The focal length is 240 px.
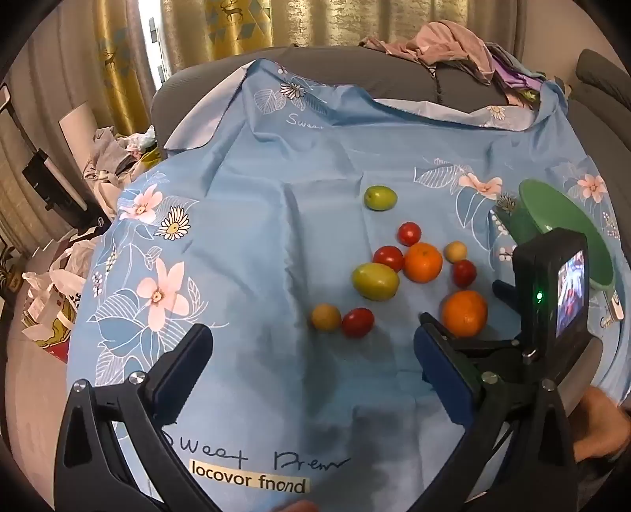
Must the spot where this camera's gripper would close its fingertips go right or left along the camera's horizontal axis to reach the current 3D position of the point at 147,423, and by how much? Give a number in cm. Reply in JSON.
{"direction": "left", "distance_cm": 4.6}

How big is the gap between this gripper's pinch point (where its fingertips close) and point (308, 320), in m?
0.074

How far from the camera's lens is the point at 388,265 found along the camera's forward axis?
0.766ft

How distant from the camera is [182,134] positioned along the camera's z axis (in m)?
0.456

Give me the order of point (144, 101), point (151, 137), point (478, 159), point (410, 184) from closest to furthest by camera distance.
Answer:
point (410, 184), point (478, 159), point (151, 137), point (144, 101)

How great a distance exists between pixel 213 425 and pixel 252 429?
0.034 m

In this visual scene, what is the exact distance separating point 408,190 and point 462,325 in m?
0.211

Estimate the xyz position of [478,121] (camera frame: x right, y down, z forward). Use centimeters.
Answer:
(43.5, -36.4, 46.0)

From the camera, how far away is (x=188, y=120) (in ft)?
1.435

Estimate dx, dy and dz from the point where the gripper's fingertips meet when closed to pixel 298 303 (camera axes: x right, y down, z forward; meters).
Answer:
(-0.014, 0.004, 0.070)

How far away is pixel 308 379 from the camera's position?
0.161 meters

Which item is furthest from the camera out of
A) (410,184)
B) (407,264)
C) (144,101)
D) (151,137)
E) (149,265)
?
(144,101)

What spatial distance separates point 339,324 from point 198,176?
32.7 centimetres

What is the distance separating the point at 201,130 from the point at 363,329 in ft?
1.795

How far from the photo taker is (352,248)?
271mm

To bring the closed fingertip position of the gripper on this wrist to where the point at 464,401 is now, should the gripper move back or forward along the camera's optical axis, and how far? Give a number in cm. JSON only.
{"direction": "back", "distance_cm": 7.2}

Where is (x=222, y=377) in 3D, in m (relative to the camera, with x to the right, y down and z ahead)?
(-0.081, 0.104, 0.179)

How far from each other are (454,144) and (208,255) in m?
0.532

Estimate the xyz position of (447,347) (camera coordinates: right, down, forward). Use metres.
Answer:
(0.054, 0.037, 0.083)

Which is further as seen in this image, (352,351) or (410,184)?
(410,184)

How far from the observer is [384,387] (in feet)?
0.563

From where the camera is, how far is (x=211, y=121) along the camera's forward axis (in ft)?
1.511

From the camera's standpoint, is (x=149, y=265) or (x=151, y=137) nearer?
(x=149, y=265)

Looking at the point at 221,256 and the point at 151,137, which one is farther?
the point at 151,137

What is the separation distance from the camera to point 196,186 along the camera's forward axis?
0.342 metres

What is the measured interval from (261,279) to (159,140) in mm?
534

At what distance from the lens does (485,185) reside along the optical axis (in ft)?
1.050
